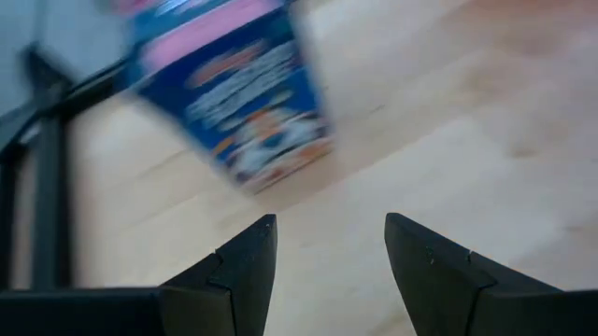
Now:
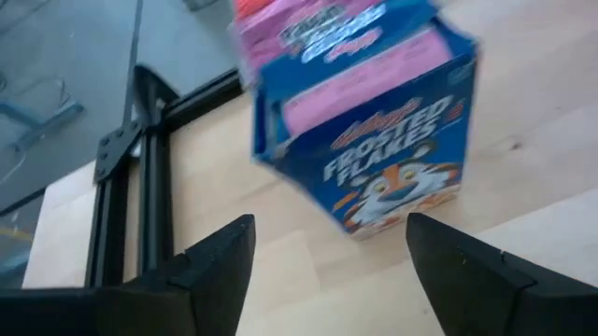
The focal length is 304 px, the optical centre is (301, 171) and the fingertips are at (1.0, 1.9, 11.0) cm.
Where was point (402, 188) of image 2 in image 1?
[274, 136]
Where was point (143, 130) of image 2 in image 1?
[39, 111]
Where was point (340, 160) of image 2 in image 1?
[201, 103]
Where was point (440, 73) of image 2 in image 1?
[263, 23]
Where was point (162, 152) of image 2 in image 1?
[61, 135]
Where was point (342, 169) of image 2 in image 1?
[206, 112]
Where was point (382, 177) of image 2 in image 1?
[251, 124]
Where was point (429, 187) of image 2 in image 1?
[300, 137]
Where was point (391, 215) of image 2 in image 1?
[274, 166]
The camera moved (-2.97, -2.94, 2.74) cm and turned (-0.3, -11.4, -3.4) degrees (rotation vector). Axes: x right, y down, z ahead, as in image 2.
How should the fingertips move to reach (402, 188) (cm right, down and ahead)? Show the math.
In image 1: (274, 136)
Lens distortion: small
Without the rotation = (274, 136) rotated by (0.3, 11.4, 3.4) degrees = (337, 135)
Parallax in x = 337 - 402 = -65 px
Pixels from centre = 337 - 301 = 36 px
Depth = (focal length * move right - pixels from centre * move ahead) / parallax = (304 * (-2.97) - 36 * 2.74) / (-65) = (-902.88 - 98.64) / (-65) = -1001.52 / (-65) = 15.4 cm
Right of the camera = (x - centre x) * depth / focal length = (402 - 301) * 15.4 / 304 = 5.1 cm
Down from the camera = (y - centre y) * depth / focal length = (188 - 171) * 15.4 / 304 = 0.9 cm
From the fingertips = (right, down, depth) - fingertips = (5.1, 0.9, 15.4) - (1.0, 1.9, 11.0) = (4.1, -1.0, 4.4) cm
Would closing now pinch that exact spot? no
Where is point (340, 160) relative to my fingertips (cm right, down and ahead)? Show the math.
In image 1: (201, 103)
Lens distortion: small
Without the rotation = (201, 103) rotated by (0.3, 11.4, 3.4) degrees = (269, 100)
Parallax in x = 269 - 340 = -71 px
Pixels from centre = 269 - 301 = -32 px
Depth = (focal length * move right - pixels from centre * move ahead) / parallax = (304 * (-2.97) - (-32) * 2.74) / (-71) = (-902.88 - (-87.68)) / (-71) = -815.2 / (-71) = 11.5 cm
Right of the camera = (x - centre x) * depth / focal length = (340 - 301) * 11.5 / 304 = 1.5 cm
Down from the camera = (y - centre y) * depth / focal length = (160 - 171) * 11.5 / 304 = -0.4 cm
From the fingertips = (right, down, depth) - fingertips = (1.5, -0.4, 11.5) - (1.0, 1.9, 11.0) = (0.5, -2.3, 0.5) cm
Would closing now pinch that exact spot? no
